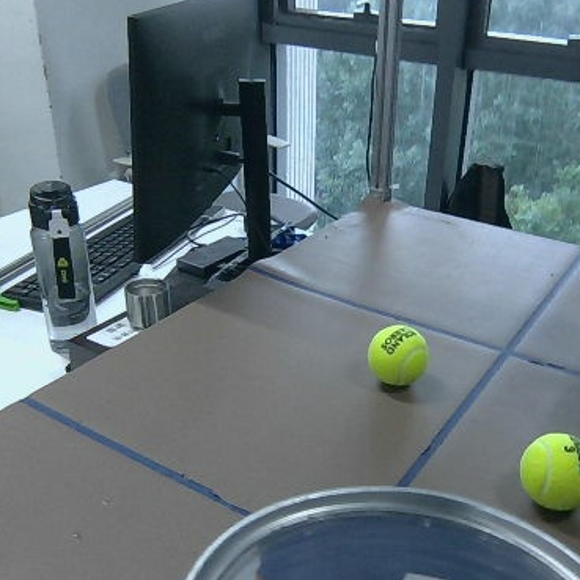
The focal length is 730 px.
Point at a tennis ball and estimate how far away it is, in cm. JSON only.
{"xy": [558, 469], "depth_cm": 63.1}
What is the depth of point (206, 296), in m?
0.993
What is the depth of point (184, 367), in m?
0.841
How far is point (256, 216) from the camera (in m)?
1.219
